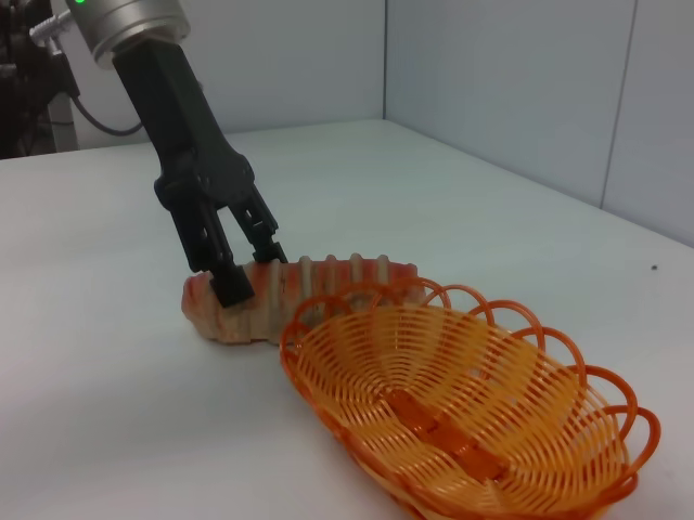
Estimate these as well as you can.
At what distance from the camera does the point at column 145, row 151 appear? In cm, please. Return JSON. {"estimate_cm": 79.3}
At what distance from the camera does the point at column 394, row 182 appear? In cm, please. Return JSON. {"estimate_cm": 68.1}
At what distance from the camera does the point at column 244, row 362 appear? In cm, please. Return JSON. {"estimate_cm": 37.7}
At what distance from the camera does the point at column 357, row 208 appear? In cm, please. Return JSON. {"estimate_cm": 60.9}
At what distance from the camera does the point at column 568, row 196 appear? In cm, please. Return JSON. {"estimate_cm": 63.9}
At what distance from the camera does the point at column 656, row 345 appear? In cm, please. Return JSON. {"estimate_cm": 39.1}
